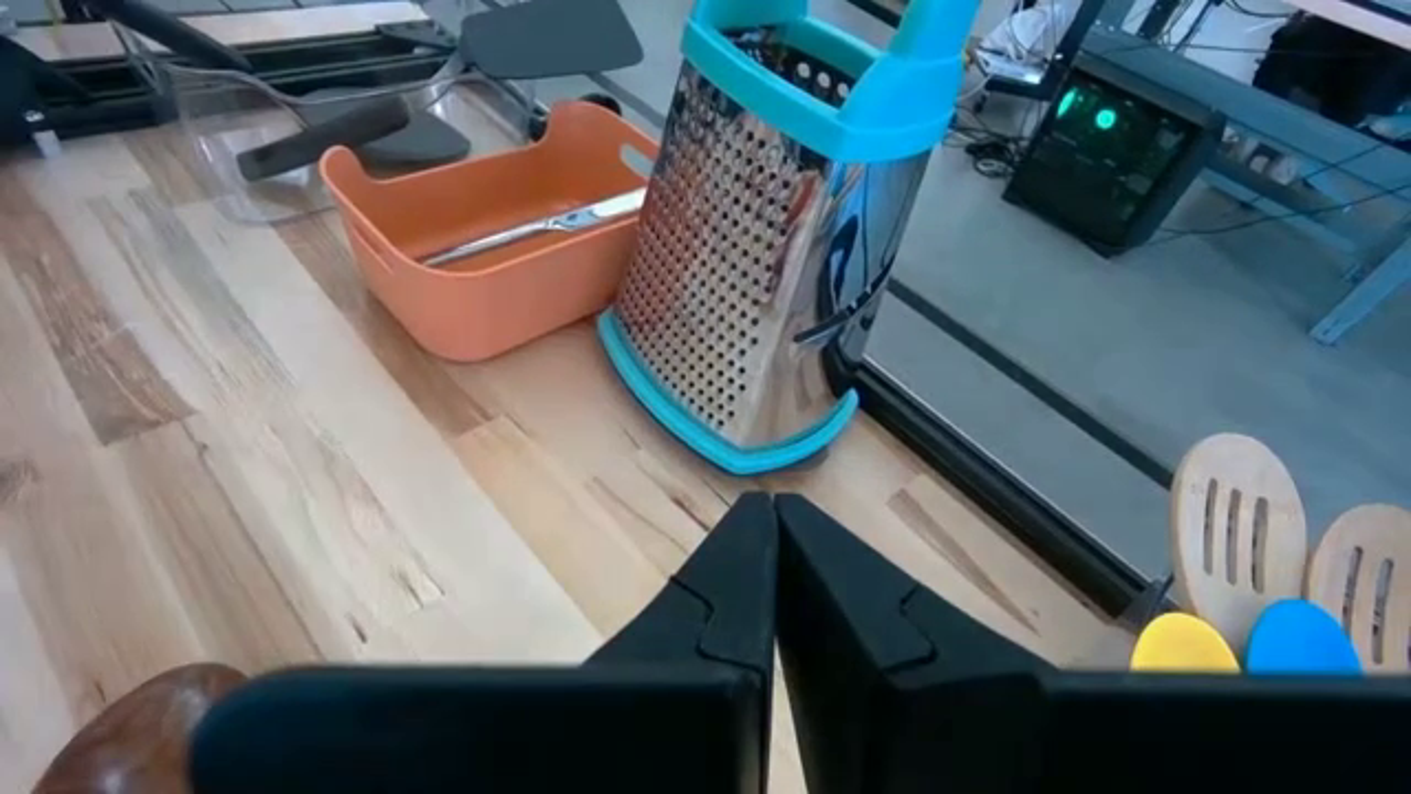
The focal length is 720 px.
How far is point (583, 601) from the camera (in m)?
0.340
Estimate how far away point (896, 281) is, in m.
2.188
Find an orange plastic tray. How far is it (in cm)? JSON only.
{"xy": [472, 307], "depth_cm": 38.2}
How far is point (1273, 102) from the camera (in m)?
2.310
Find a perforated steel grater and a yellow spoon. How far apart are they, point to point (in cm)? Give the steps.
Perforated steel grater: pixel (810, 113), depth ≈ 27.8 cm
Yellow spoon: pixel (1182, 647), depth ≈ 26.8 cm
Gap in the image plane ≈ 24.7 cm
Depth gap = 27.8 - 26.8 = 1.0 cm
Total distance = sqrt(gap in the image plane^2 + depth gap^2) = sqrt(24.7^2 + 1.0^2) = 24.7 cm
